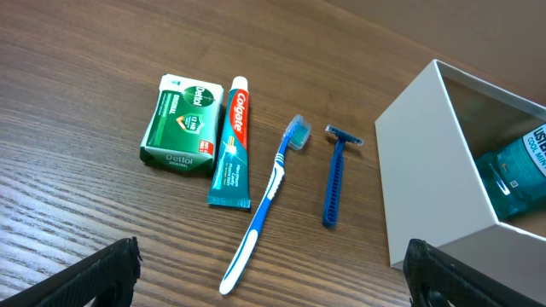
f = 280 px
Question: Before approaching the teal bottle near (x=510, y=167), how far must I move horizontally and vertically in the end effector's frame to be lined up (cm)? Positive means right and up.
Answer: [26.4, -7.6]

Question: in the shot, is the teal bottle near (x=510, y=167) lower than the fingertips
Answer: no

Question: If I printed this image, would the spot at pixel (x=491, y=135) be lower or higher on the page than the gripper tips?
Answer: higher

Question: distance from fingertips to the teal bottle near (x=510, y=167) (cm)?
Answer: 33.9

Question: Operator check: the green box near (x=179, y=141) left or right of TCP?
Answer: left

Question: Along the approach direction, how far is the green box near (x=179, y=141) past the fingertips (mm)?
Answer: 127

